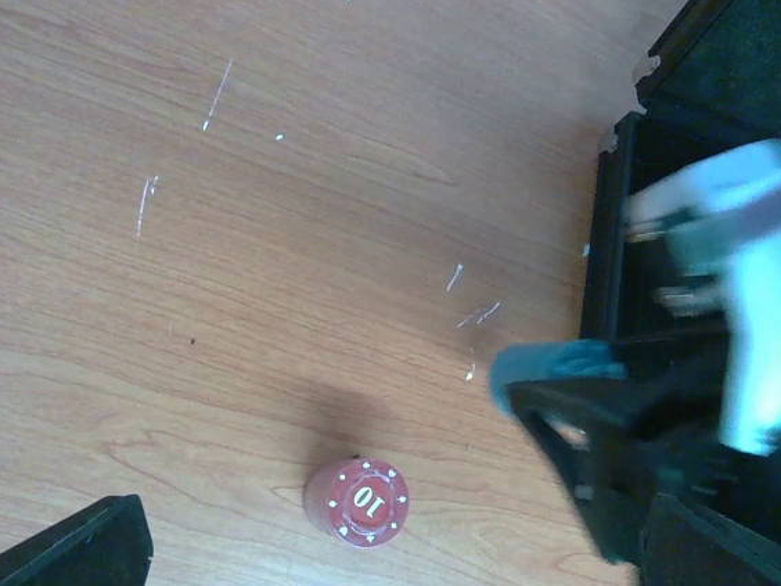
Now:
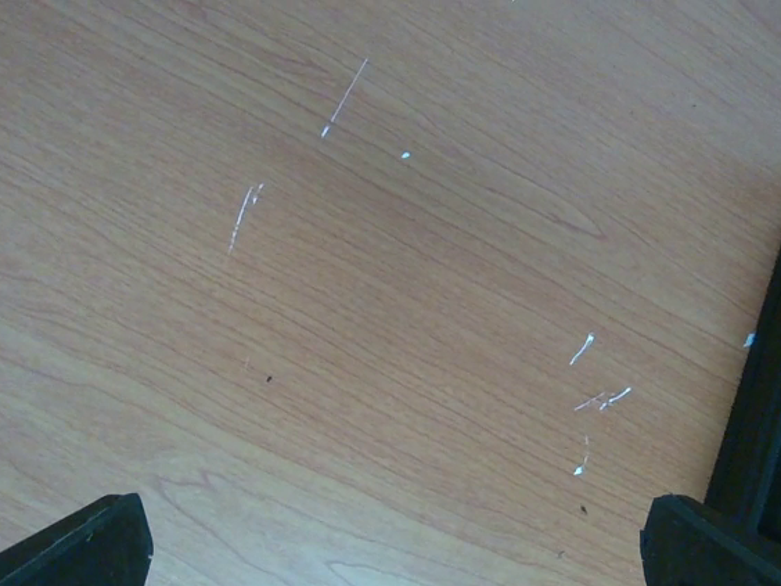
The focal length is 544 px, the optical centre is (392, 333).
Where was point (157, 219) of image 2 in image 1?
[65, 218]
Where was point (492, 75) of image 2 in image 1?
[341, 63]
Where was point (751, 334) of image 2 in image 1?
[586, 245]
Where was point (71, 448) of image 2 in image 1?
[19, 431]
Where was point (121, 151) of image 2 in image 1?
[20, 163]
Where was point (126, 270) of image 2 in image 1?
[44, 267]
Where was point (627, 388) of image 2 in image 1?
[497, 303]
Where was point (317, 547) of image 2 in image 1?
[260, 478]
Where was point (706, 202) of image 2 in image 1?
[533, 146]
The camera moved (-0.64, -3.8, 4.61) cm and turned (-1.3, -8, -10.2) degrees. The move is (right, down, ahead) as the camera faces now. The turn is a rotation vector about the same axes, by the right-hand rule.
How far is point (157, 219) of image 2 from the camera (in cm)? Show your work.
Match in image 1: (65, 218)
Lens distortion: small
Corrected for the turn = (65, 218) rotated by (1.3, 8, 10.2) degrees = (183, 167)
Parallax in y = 167 − 219 = -52 px
Pixels from centre = 167 − 333 = -166 px
Depth = (focal length × move down − pixels from centre × move ahead) ÷ parallax = (544 × (-3.8) − (-166) × 4.61) ÷ (-52) = (-2067.2 − (-765.26)) ÷ (-52) = -1301.94 ÷ (-52) = 25.0 cm
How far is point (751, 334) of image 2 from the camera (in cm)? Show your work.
Match in image 1: (586, 245)
Lens distortion: small
Corrected for the turn = (586, 245) rotated by (1.3, 8, 10.2) degrees = (692, 272)
Parallax in y = 272 − 334 = -62 px
Pixels from centre = 272 − 333 = -61 px
Depth = (focal length × move down − pixels from centre × move ahead) ÷ parallax = (544 × (-3.8) − (-61) × 4.61) ÷ (-62) = (-2067.2 − (-281.21)) ÷ (-62) = -1785.99 ÷ (-62) = 28.8 cm
